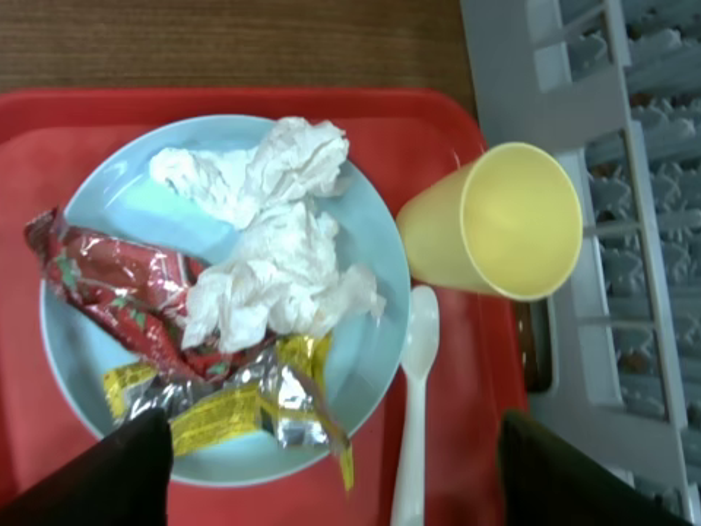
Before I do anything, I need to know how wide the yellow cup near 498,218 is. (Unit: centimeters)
9 cm

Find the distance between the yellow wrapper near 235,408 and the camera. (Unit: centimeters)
23 cm

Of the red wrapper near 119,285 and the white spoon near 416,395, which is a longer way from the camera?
The white spoon

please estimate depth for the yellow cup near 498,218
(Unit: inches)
11 in

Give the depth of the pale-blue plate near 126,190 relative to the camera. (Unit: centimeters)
23 cm

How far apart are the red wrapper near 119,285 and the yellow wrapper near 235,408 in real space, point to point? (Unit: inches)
3 in

